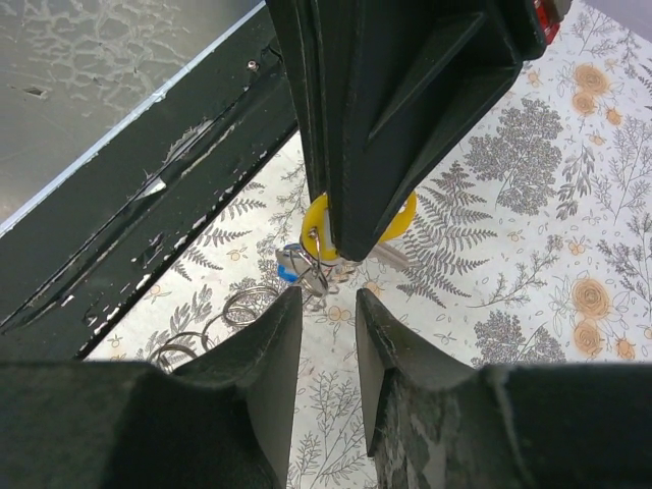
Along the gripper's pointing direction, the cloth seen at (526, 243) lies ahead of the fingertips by 0.179 m.
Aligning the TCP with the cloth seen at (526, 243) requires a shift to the right.
